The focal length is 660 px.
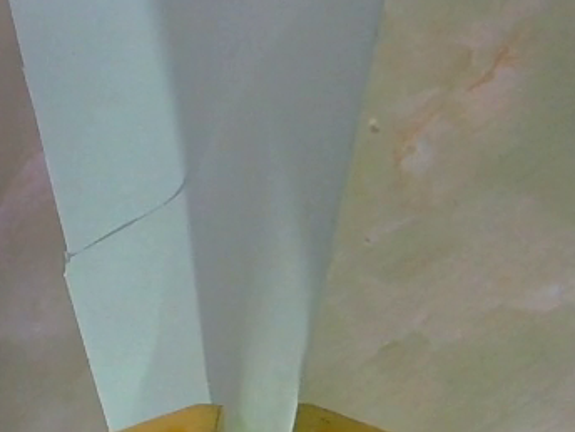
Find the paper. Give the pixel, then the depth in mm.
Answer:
(194, 41), 127 mm

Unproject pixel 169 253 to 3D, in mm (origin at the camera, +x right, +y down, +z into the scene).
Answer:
(-22, 7, 122)

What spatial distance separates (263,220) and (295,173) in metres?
0.010

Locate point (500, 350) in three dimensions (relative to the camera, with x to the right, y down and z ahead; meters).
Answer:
(0.037, 0.023, 0.118)

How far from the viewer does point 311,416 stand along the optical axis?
86 millimetres

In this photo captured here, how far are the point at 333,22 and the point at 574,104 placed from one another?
1.84 inches

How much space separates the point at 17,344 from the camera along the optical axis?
124 mm

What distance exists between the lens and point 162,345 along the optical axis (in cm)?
12.0

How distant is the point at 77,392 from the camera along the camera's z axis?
122mm

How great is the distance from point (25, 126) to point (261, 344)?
0.214ft

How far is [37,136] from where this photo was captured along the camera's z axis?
13.0cm

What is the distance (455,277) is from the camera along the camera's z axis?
0.120 meters

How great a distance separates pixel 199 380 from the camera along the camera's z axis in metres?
0.119

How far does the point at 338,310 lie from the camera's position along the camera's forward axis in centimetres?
12.1

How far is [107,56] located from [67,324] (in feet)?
0.175
